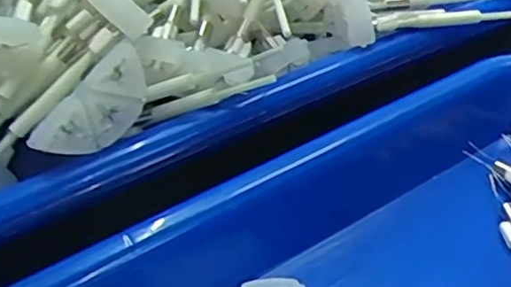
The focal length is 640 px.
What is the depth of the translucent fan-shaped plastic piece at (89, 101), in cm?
19.3
